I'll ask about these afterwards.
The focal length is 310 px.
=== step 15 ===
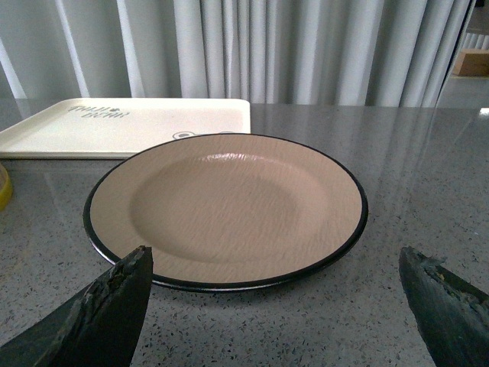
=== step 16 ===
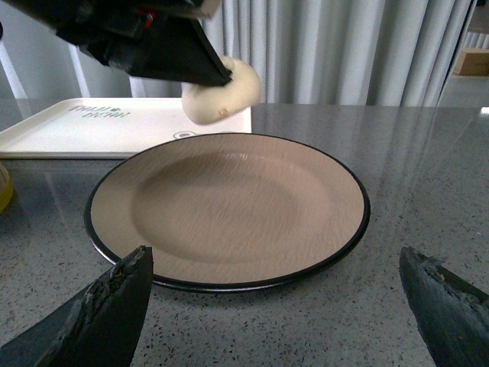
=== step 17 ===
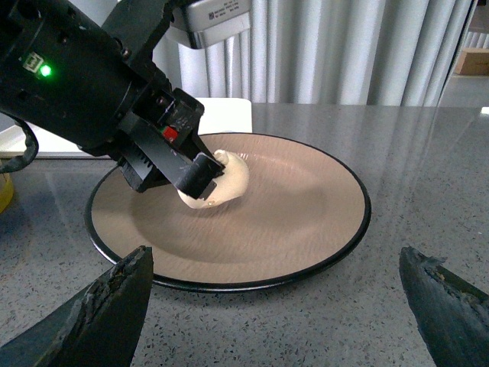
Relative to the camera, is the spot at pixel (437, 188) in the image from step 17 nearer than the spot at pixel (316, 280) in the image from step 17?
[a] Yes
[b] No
b
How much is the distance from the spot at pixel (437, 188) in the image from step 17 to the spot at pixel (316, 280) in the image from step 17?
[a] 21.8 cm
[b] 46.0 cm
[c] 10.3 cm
a
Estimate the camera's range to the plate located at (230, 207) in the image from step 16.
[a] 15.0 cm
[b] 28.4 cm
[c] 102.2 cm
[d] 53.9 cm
b
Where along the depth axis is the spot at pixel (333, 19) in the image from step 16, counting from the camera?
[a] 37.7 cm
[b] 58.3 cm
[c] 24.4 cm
b
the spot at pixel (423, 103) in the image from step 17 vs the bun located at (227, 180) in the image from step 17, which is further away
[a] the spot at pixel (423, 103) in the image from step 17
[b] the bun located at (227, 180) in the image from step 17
a
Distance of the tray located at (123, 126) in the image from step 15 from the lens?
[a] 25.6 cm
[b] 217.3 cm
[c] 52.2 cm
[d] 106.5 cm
c
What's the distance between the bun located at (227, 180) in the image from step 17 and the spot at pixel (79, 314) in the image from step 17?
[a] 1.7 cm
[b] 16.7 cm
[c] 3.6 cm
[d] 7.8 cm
b
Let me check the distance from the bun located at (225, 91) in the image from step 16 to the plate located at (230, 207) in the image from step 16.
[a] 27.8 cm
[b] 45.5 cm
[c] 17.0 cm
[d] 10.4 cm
d
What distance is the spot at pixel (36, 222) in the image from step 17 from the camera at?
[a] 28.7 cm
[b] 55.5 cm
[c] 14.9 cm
a
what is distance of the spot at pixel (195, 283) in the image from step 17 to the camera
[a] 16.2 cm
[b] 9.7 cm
a
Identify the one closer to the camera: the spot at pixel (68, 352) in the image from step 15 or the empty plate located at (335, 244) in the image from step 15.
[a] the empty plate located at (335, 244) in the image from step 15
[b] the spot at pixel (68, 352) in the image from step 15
b
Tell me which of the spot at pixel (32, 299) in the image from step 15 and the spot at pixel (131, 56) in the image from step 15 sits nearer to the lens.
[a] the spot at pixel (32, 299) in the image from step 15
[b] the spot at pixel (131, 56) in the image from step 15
a
